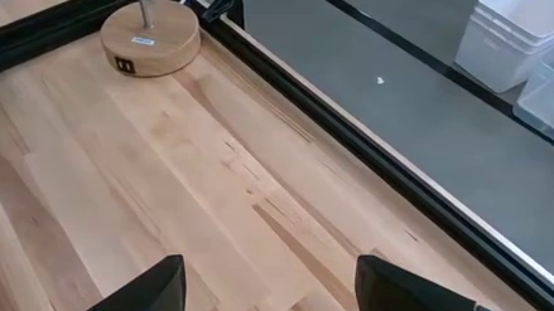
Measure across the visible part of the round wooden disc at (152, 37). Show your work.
Actual size ≈ 13.1 cm
Endpoints: (105, 47), (198, 29)
Size in the image = √((198 − 105)² + (47 − 29)²) = 95 px
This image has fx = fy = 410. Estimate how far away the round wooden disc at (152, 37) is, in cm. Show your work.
Distance = focal length × actual size / size in the image = 410 × 13.1 / 95 = 56.5 cm
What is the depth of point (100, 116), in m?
0.53
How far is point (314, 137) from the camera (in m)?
0.50
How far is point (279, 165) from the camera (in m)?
0.48
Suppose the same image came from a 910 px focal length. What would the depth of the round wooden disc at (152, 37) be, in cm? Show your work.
Distance = focal length × actual size / size in the image = 910 × 13.1 / 95 = 125.5 cm
